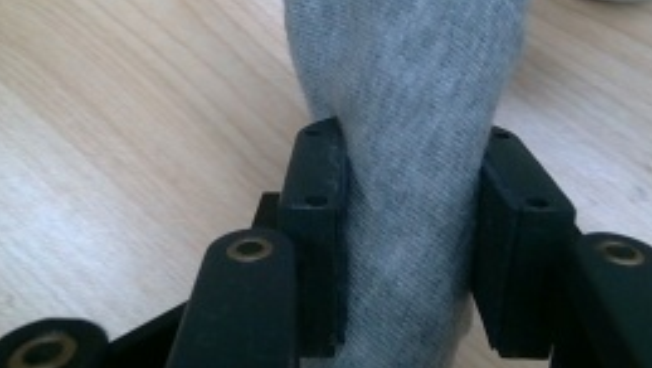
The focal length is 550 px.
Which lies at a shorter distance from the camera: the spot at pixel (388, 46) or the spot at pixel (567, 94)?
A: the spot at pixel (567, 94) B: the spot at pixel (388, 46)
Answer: B
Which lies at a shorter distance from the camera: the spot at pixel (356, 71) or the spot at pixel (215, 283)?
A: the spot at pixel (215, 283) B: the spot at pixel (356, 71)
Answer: A
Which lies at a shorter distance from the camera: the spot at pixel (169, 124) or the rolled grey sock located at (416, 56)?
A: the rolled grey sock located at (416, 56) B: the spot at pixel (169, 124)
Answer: A
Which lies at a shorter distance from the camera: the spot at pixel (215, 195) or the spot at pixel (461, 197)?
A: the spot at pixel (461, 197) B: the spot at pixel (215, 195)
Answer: A
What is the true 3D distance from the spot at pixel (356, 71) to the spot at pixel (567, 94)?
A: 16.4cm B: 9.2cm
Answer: B
